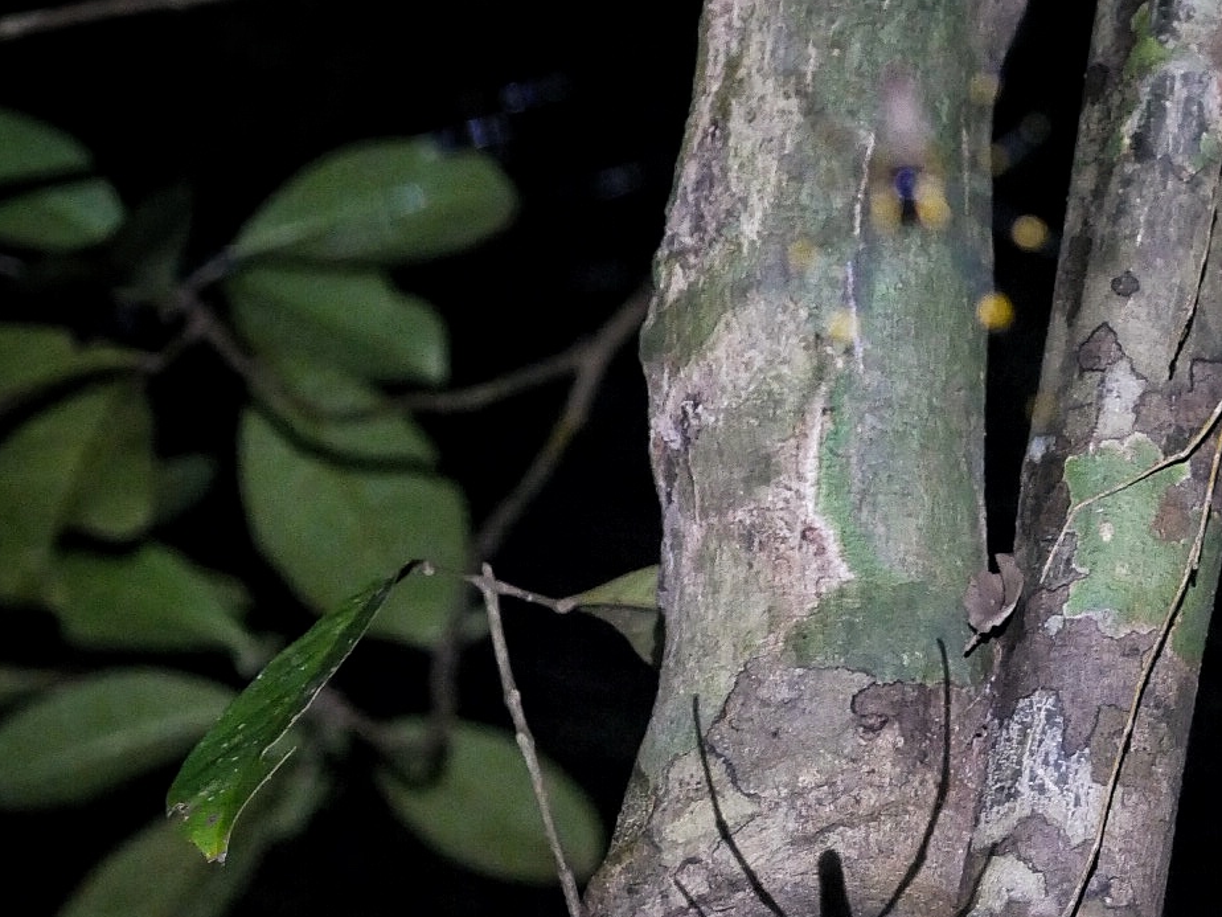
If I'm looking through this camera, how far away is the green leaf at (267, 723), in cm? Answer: 62.3 cm
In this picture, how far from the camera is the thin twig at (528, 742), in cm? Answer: 70.7 cm
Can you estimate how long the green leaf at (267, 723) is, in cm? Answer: 8.0 cm
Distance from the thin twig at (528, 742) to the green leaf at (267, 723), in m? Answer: 0.099 m
